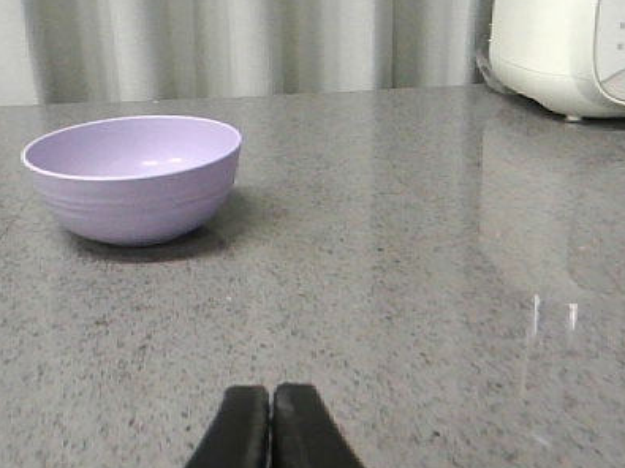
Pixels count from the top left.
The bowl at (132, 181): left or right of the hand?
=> left
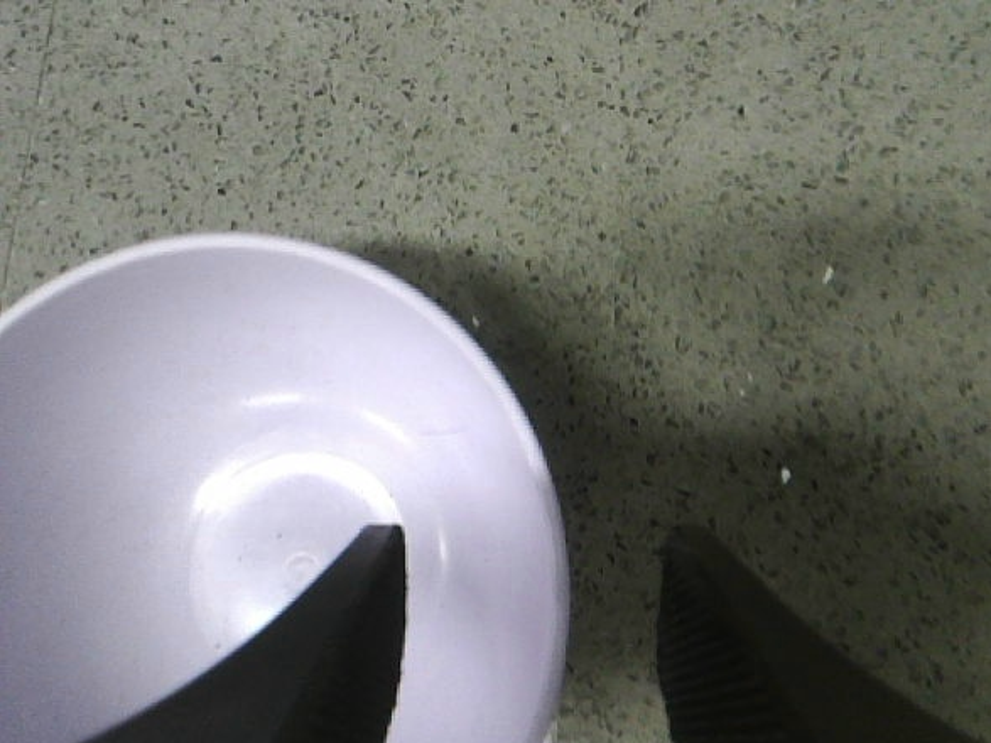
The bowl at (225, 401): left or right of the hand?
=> left
